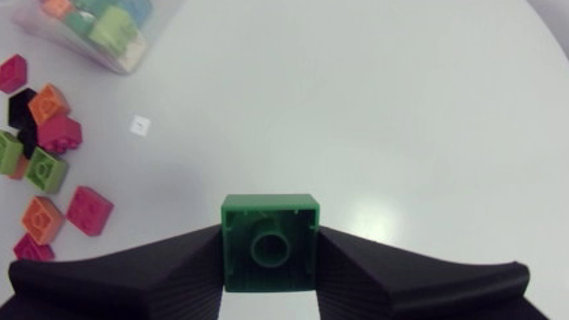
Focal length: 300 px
the spot at pixel (150, 232) observed depth - 9.3 inches
additional distance the green brick at (269, 243) beyond the spot at pixel (353, 262) - 1.5 inches
the spot at pixel (379, 49) camera range - 11.1 inches
